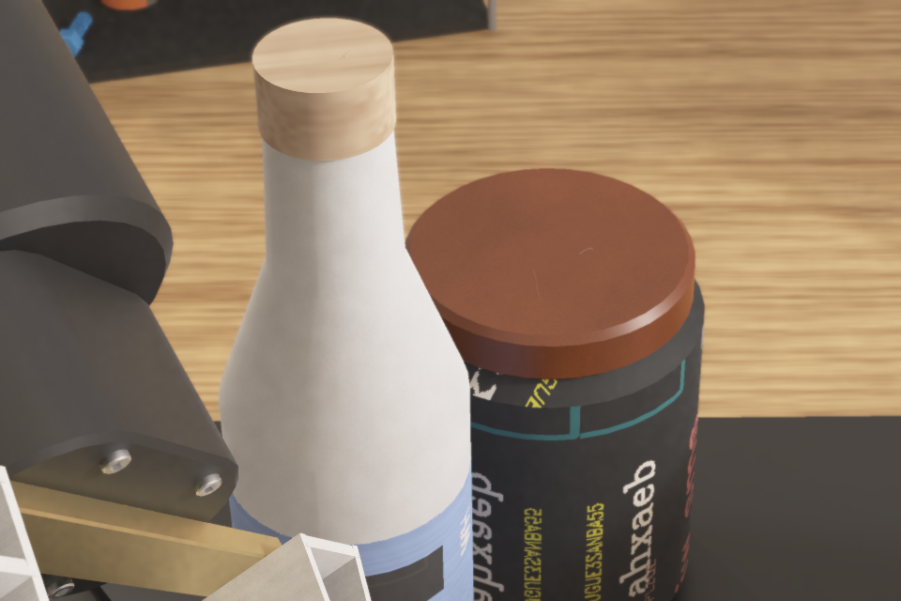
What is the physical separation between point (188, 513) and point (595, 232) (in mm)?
238

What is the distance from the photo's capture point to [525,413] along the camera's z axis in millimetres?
574

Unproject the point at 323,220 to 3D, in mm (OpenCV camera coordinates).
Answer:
(-28, -17, 472)

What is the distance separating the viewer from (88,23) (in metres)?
2.230

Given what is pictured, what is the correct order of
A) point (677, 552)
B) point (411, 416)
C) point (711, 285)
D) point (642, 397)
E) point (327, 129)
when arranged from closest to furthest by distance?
point (327, 129), point (411, 416), point (642, 397), point (677, 552), point (711, 285)

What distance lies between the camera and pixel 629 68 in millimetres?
2191

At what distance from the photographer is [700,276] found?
1.920 meters

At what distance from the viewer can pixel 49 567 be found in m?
0.352

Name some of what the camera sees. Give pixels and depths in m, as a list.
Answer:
- jar (572,379): 0.573 m

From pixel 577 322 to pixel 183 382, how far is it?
0.206 meters

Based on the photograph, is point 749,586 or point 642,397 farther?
point 749,586

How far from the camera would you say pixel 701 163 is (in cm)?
205.7

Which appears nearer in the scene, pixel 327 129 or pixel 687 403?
pixel 327 129

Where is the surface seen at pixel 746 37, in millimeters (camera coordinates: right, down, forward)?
(304, -270, 2234)

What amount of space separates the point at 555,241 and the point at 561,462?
6.1cm

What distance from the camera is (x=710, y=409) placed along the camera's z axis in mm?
1781

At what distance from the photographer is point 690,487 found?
2.070 ft

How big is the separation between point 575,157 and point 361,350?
1.593 meters
